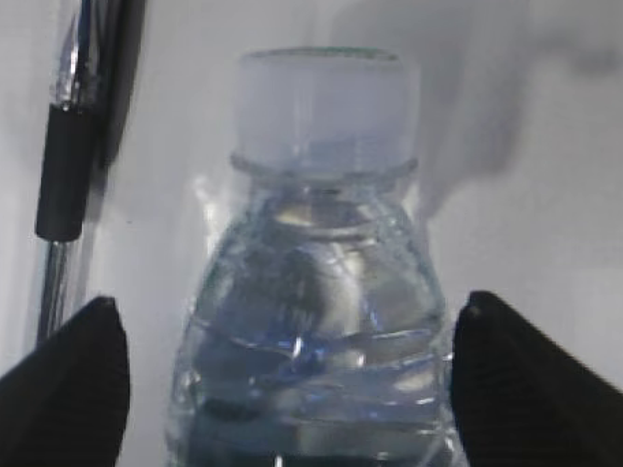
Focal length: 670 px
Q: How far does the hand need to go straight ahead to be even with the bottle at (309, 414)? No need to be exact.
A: 0.01 m from the fingertips.
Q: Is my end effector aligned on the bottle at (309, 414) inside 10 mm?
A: no
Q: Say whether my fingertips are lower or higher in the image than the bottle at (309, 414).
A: In the image, the fingertips appear higher than the bottle at (309, 414).
